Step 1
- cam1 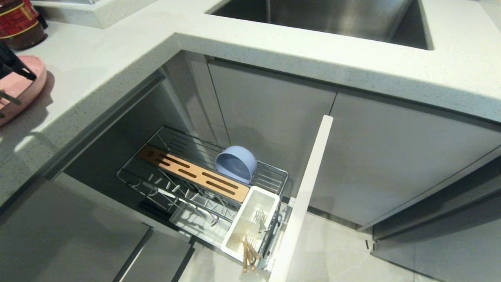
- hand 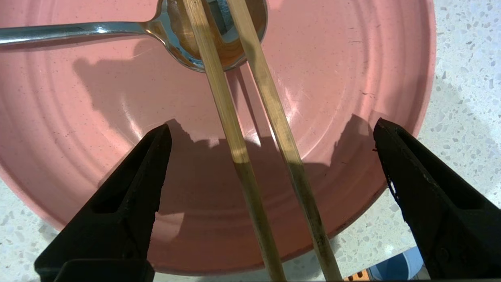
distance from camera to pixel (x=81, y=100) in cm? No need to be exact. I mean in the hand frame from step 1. It's roughly 12 centimeters from the lens.
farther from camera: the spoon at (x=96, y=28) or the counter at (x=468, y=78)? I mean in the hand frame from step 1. The counter is further away.
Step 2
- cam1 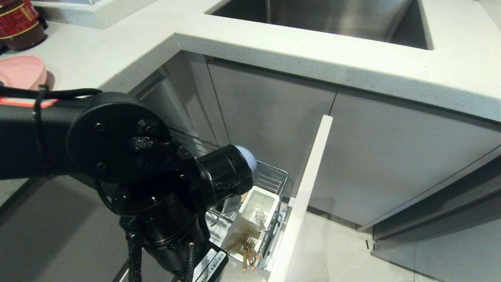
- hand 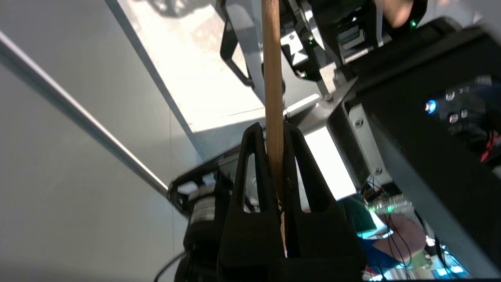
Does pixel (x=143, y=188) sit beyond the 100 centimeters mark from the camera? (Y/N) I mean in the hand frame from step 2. N
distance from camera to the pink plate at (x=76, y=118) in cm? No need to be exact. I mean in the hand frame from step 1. The camera is 12 centimeters from the pink plate at (x=76, y=118).
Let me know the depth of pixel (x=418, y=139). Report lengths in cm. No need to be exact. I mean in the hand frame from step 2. It's roughly 23 centimeters from the lens.
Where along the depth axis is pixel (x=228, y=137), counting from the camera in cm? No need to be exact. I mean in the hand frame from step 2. It's 125 centimeters away.
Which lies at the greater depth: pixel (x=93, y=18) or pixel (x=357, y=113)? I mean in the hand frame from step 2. Farther: pixel (x=93, y=18)
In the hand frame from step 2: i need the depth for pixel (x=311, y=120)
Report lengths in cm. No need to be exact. Looks like 33 centimeters.
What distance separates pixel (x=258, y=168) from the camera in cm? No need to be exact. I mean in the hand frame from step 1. I'd say 14 centimeters.
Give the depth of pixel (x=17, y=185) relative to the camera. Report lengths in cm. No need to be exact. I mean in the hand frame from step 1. About 10 centimeters.
